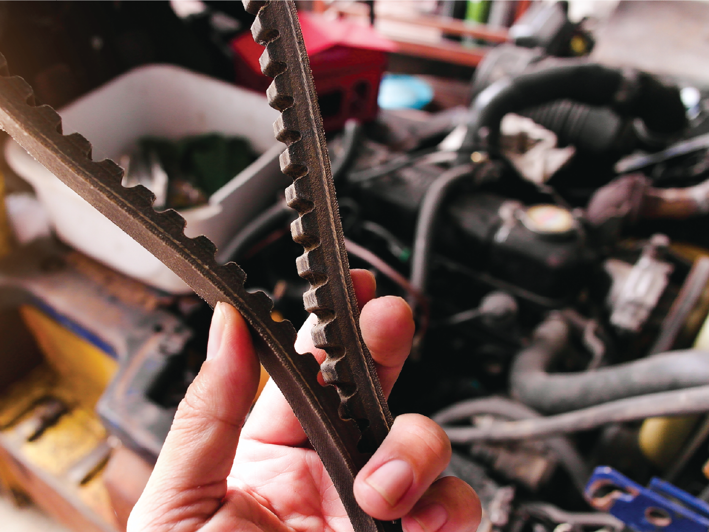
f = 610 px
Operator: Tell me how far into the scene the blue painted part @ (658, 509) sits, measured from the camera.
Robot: around 46.3 centimetres
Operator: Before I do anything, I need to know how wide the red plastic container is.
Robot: around 20.1 centimetres
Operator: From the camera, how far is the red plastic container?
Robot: around 79.0 centimetres
